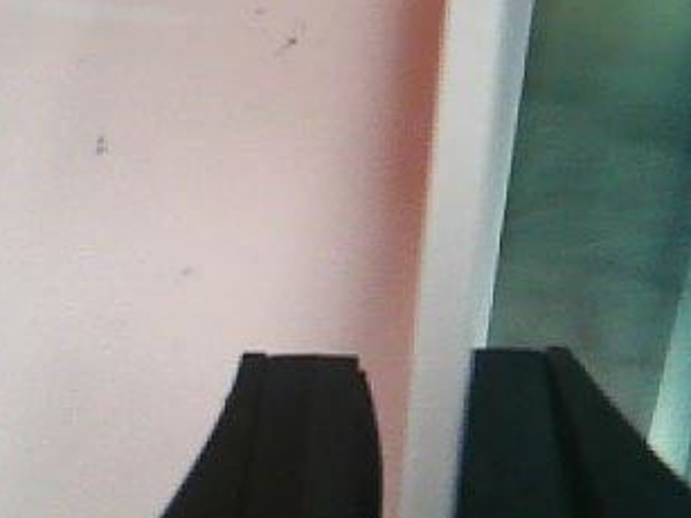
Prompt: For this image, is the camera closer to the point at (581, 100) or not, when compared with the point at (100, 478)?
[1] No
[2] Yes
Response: 1

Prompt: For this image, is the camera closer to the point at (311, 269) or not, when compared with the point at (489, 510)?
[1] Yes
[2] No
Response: 2

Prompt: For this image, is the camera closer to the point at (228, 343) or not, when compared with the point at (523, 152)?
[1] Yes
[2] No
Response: 1

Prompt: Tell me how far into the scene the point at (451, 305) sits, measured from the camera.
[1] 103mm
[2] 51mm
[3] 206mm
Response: 1

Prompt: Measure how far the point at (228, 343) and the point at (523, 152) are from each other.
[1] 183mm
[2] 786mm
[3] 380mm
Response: 1

